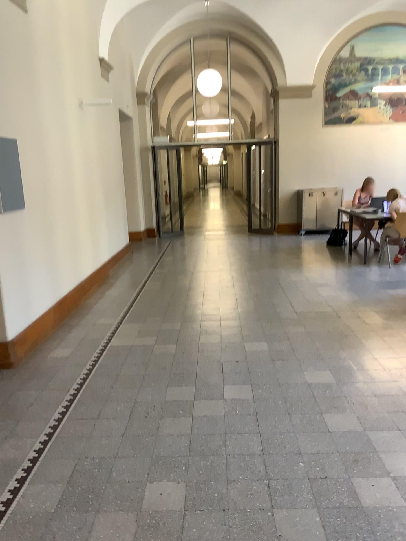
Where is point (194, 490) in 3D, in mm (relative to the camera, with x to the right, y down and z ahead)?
(-37, 1093, 2176)

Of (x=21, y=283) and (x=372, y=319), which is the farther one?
(x=372, y=319)

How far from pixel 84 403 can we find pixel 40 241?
6.20ft

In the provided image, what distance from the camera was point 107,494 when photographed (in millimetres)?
2178

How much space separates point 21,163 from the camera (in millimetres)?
3895

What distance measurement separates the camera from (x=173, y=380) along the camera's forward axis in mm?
3352

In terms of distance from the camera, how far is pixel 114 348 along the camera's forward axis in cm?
398

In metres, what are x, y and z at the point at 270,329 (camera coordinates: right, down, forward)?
(0.66, 0.62, 4.30)

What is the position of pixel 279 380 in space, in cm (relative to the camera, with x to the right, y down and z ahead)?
(56, 85, 328)

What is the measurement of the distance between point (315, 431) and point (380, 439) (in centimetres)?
36

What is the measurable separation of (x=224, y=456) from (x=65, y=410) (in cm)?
116

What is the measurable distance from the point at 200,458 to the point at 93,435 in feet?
2.29

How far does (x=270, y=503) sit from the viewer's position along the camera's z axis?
2078mm

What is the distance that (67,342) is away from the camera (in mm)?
4195

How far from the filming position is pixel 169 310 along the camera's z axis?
496 centimetres

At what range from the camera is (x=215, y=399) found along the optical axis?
305 centimetres

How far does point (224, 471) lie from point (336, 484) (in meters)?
0.55

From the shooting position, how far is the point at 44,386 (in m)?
3.32

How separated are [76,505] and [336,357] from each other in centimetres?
228
